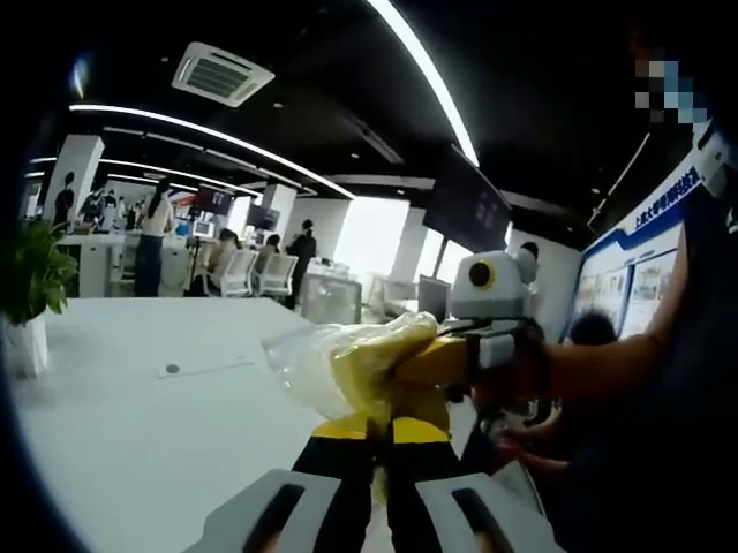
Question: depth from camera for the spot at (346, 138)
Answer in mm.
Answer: Looking through the camera, the spot at (346, 138) is about 2939 mm away.

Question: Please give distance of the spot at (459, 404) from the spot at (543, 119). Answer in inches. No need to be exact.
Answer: Between the spot at (459, 404) and the spot at (543, 119), the distance is 95 in.

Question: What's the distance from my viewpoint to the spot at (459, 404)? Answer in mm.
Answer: The z-distance from the camera to the spot at (459, 404) is 672 mm.

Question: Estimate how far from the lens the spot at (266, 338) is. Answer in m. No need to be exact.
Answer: Relative to the camera, the spot at (266, 338) sits at a depth of 0.74 m.

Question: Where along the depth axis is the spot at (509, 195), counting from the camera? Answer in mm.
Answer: The spot at (509, 195) appears at a camera distance of 2772 mm.

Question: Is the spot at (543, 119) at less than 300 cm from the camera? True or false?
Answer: True

